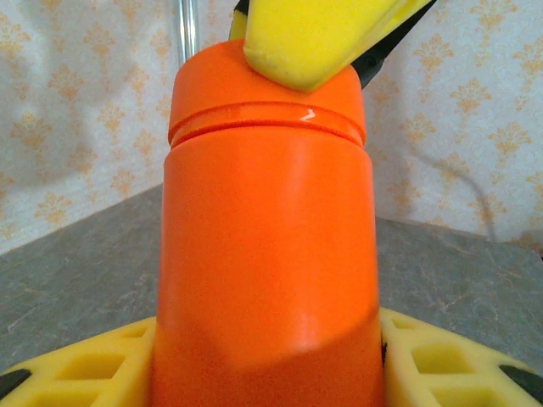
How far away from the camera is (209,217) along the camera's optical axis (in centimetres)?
6.2

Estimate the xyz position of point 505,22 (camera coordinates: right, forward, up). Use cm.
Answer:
(35.3, 49.1, 27.0)

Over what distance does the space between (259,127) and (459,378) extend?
5.7cm

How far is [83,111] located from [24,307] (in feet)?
1.058

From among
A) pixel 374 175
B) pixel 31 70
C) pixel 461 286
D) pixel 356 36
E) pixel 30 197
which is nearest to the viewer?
pixel 356 36

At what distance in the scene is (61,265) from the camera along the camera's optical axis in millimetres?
453

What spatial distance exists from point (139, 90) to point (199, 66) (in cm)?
64.8

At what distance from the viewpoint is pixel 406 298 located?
41.2cm

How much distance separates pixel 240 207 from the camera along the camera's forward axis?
0.198 feet

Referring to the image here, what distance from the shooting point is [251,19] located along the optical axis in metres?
0.061

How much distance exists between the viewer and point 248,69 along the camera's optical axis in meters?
0.066

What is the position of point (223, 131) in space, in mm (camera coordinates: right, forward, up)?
(-8, 64, 14)

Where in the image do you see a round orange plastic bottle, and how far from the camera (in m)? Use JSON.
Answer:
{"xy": [267, 254], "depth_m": 0.059}

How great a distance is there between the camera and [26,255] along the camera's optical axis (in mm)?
473

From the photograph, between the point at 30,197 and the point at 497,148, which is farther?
the point at 497,148

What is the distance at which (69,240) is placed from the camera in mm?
515

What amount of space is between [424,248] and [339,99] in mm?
514

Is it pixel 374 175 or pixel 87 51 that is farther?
pixel 374 175
